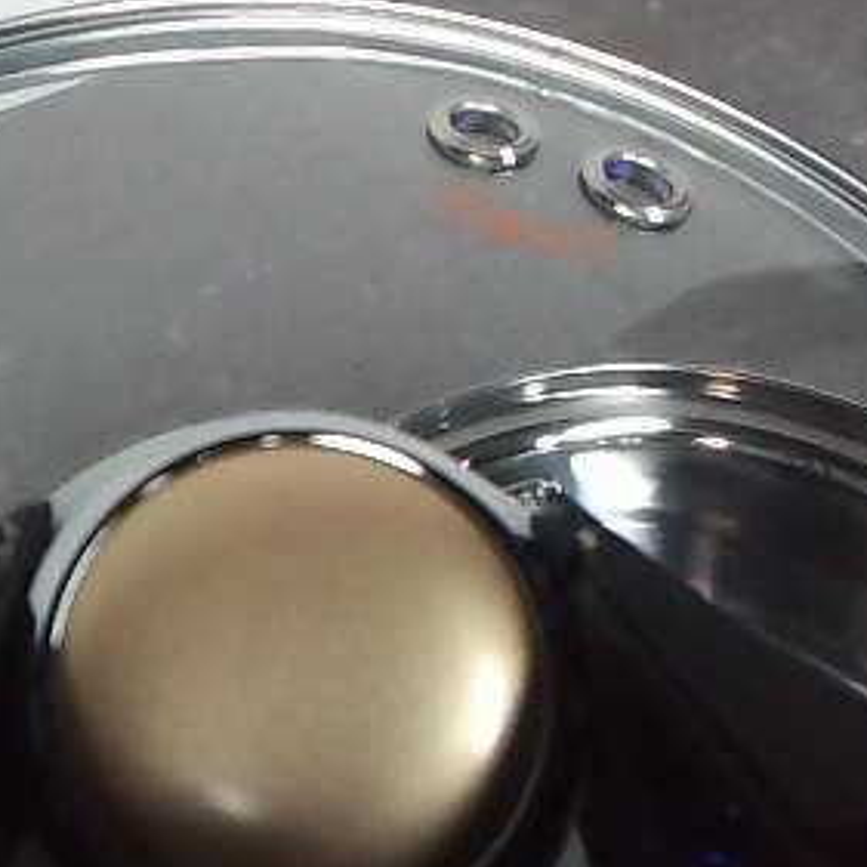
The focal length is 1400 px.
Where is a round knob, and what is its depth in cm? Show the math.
Location: (294, 720)
Edges: (50, 688), (541, 688)
Apparent size = 541 − 50 = 491 px
True size ≈ 3.7 cm
Depth = focal length × true size ÷ apparent size = 1400 × 3.7 ÷ 491 = 10.5 cm
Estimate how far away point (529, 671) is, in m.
0.107
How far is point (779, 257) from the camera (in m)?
0.185
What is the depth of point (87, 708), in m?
0.103
